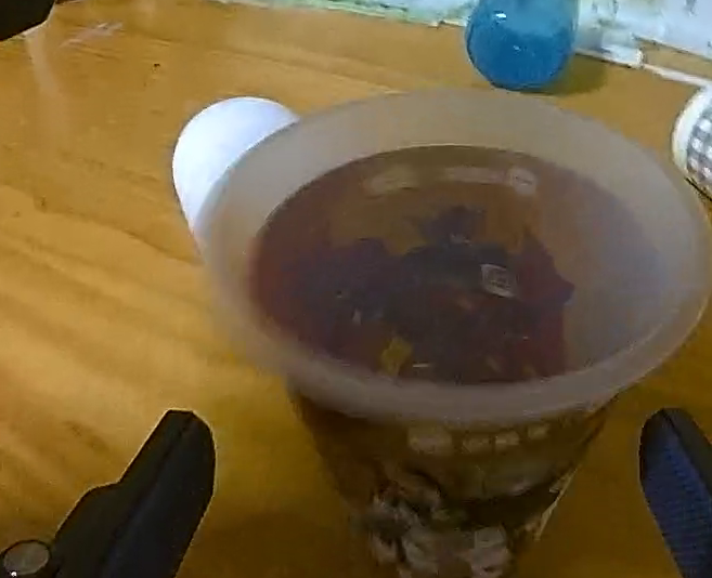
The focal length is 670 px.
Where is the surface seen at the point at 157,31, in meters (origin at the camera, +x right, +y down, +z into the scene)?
(-0.160, -0.198, 0.482)

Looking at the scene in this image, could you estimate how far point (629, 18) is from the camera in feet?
1.60

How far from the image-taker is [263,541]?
18.8cm

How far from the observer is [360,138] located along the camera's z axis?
0.13 meters

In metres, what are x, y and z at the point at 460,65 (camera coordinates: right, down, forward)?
(0.067, -0.148, 0.421)

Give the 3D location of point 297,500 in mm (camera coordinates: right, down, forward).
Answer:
(-19, 65, 199)

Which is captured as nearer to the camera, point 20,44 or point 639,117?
point 639,117

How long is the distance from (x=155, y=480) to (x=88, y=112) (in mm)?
352

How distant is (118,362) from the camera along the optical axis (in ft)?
0.79

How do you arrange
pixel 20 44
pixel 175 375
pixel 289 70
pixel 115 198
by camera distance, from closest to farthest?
1. pixel 175 375
2. pixel 115 198
3. pixel 289 70
4. pixel 20 44

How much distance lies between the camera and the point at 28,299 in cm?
26.6

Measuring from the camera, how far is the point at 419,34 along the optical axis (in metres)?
0.46

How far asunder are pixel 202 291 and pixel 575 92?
0.873ft

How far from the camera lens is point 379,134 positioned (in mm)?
136

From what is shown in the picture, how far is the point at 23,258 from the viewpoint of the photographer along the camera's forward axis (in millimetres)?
286

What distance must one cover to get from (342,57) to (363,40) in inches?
1.26

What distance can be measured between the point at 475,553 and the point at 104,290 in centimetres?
19.4

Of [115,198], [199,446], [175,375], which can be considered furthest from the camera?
[115,198]

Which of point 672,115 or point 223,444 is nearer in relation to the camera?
point 223,444

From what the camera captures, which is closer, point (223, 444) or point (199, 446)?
point (199, 446)

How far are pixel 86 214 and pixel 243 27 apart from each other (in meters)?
0.24

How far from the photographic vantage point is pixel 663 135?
0.35 m

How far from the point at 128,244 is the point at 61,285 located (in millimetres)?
37
